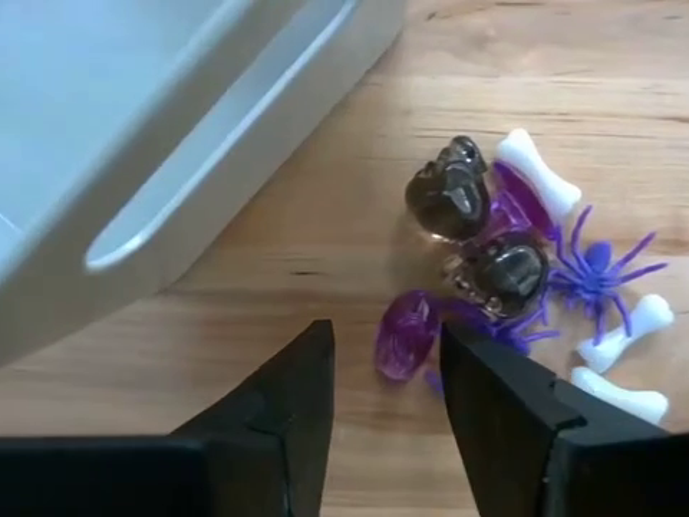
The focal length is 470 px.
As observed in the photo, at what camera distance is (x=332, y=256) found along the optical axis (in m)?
0.13

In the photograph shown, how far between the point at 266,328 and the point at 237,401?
6.3 cm

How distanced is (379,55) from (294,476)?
0.345ft

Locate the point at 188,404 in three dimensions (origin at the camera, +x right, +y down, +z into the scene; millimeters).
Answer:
(-44, 41, 130)

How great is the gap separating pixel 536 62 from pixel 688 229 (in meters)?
0.06

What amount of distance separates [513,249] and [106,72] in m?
0.12

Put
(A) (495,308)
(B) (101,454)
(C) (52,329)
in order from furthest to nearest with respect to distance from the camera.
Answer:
(A) (495,308)
(C) (52,329)
(B) (101,454)

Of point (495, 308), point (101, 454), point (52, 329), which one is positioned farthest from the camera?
point (495, 308)

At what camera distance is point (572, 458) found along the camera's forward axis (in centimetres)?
5.4

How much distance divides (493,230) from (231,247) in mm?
70

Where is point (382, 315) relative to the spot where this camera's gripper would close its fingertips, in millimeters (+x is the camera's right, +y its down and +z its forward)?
(-2, -3, 17)

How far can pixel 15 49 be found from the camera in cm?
13.0

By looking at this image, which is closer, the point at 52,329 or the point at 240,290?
the point at 52,329

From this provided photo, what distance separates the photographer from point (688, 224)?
120 millimetres

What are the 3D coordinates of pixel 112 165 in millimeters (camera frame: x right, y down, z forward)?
(-23, -9, 47)

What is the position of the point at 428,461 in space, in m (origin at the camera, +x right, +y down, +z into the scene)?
(0.023, 0.055, 0.126)

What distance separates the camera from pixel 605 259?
0.12m

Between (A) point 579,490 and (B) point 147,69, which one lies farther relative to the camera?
(B) point 147,69

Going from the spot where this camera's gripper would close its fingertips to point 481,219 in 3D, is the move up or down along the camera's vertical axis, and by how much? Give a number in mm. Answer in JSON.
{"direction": "up", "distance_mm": 28}

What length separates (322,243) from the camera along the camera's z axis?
0.416 ft

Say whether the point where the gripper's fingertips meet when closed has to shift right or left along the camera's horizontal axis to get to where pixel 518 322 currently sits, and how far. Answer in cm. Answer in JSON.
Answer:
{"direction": "right", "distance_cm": 3.3}

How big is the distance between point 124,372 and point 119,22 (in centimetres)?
9.8

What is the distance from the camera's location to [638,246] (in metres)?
0.12

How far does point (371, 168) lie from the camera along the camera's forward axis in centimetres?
12.5

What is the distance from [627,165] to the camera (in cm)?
12.1

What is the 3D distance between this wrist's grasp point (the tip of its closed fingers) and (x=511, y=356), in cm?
3.2

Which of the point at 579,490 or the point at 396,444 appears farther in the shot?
the point at 396,444
